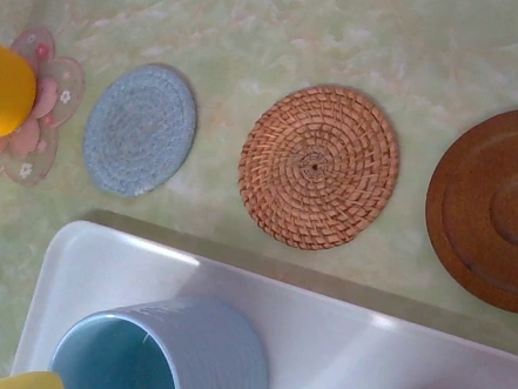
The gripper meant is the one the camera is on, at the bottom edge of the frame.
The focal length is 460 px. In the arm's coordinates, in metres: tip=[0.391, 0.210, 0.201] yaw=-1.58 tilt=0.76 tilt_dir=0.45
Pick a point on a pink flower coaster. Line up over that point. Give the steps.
Pink flower coaster: at (24, 154)
Where the gripper would land: (419, 340)
Gap right in the picture: about -0.330 m
Gap up in the picture: about 0.162 m
Picture right, in the arm's axes = (cos(yaw), sin(yaw)) = (cos(-1.58), sin(-1.58)) = (-0.009, -1.000)
Picture up, in the arm's axes = (-sin(yaw), cos(yaw)) = (1.000, -0.009)
Move = gap right * picture right + gap up * picture up = -0.330 * (-0.009, -1.000) + 0.162 * (1.000, -0.009) = (0.165, 0.329) m
Target = tip + move = (0.391, 0.210) + (0.165, 0.329) = (0.556, 0.539) m
Distance to move = sqrt(0.165^2 + 0.329^2) = 0.368 m
Lined up before the move (within 0.02 m)? 0.368 >= 0.02, so no
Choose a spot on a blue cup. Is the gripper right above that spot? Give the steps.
Blue cup: at (193, 384)
Where the gripper would land: (419, 340)
Gap right in the picture: about -0.097 m
Gap up in the picture: about -0.016 m
Picture right, in the arm's axes = (cos(yaw), sin(yaw)) = (cos(-1.58), sin(-1.58)) = (-0.009, -1.000)
Picture up, in the arm's axes = (-sin(yaw), cos(yaw)) = (1.000, -0.009)
Move = gap right * picture right + gap up * picture up = -0.097 * (-0.009, -1.000) + (-0.016) * (1.000, -0.009) = (-0.015, 0.097) m
Target = tip + move = (0.391, 0.210) + (-0.015, 0.097) = (0.376, 0.307) m
Distance to move = sqrt((-0.015)^2 + 0.097^2) = 0.098 m
Lined up (within 0.02 m)? 0.098 >= 0.02, so no
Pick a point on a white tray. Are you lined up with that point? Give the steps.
White tray: at (344, 360)
Where the gripper would land: (419, 340)
Gap right in the picture: about -0.044 m
Gap up in the picture: about -0.010 m
Picture right, in the arm's axes = (cos(yaw), sin(yaw)) = (cos(-1.58), sin(-1.58)) = (-0.009, -1.000)
Picture up, in the arm's axes = (-sin(yaw), cos(yaw)) = (1.000, -0.009)
Move = gap right * picture right + gap up * picture up = -0.044 * (-0.009, -1.000) + (-0.010) * (1.000, -0.009) = (-0.010, 0.044) m
Target = tip + move = (0.391, 0.210) + (-0.010, 0.044) = (0.381, 0.254) m
Distance to move = sqrt((-0.010)^2 + 0.044^2) = 0.045 m
Lined up (within 0.02 m)? 0.045 >= 0.02, so no
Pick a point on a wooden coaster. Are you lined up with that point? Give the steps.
Wooden coaster: at (318, 166)
Where the gripper would land: (419, 340)
Gap right in the picture: about -0.053 m
Gap up in the picture: about 0.109 m
Picture right, in the arm's axes = (cos(yaw), sin(yaw)) = (cos(-1.58), sin(-1.58)) = (-0.009, -1.000)
Picture up, in the arm's axes = (-sin(yaw), cos(yaw)) = (1.000, -0.009)
Move = gap right * picture right + gap up * picture up = -0.053 * (-0.009, -1.000) + 0.109 * (1.000, -0.009) = (0.109, 0.052) m
Target = tip + move = (0.391, 0.210) + (0.109, 0.052) = (0.500, 0.262) m
Distance to move = sqrt(0.109^2 + 0.052^2) = 0.121 m
Lined up (within 0.02 m)? 0.121 >= 0.02, so no
